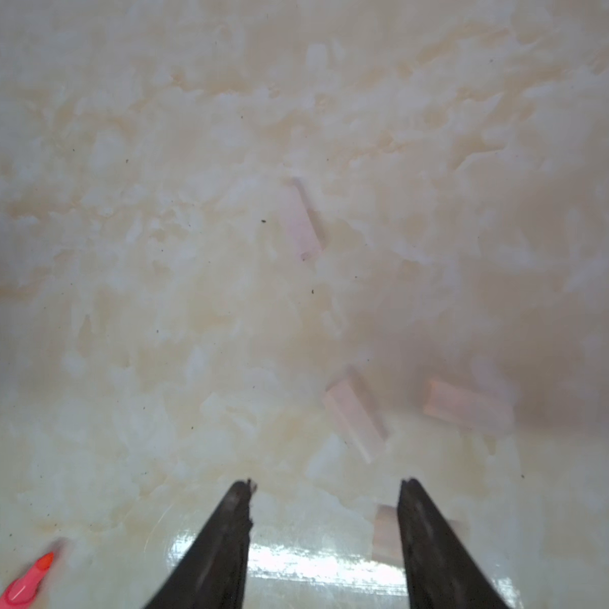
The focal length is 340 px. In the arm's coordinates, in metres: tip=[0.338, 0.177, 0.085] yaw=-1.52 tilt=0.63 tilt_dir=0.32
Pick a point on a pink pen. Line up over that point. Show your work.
Pink pen: at (26, 586)
Spot straight below the gripper: (347, 436)
Error right in the image ≈ -0.171 m
Error up in the image ≈ -0.075 m
Image right, in the arm's axes = (cos(yaw), sin(yaw)) = (cos(-1.52), sin(-1.52)) = (0.051, -0.999)
Image up, in the arm's axes = (-sin(yaw), cos(yaw)) = (0.999, 0.051)
Move = error right × image right + error up × image up = -0.171 × (0.051, -0.999) + (-0.075) × (0.999, 0.051) = (-0.084, 0.167) m
New position = tip + move = (0.338, 0.177) + (-0.084, 0.167) = (0.254, 0.344) m
Distance to move = √((-0.084)² + 0.167²) = 0.187 m
Lined up already (within 0.02 m)? 0.187 ≥ 0.02, so no
